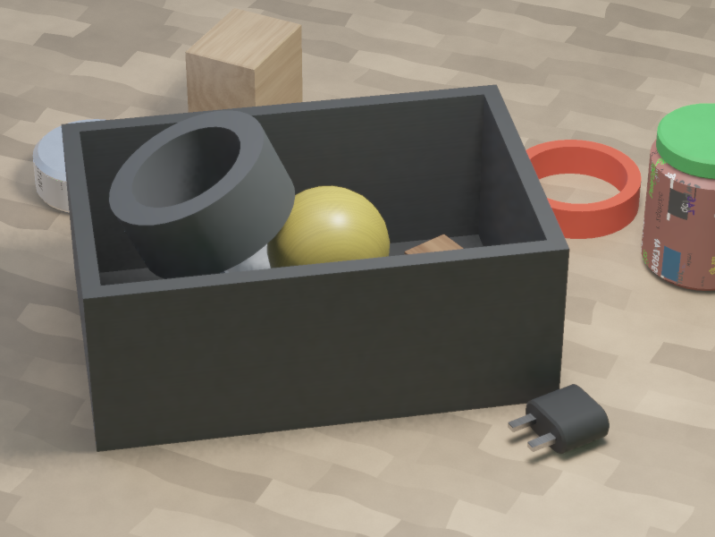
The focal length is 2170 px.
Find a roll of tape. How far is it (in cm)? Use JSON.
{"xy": [213, 215], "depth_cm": 132.8}
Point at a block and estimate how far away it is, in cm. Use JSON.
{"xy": [245, 63], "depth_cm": 159.7}
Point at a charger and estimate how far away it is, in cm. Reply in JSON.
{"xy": [563, 420], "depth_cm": 135.9}
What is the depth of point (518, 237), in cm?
142.9
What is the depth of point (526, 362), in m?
1.389
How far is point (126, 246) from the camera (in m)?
1.512
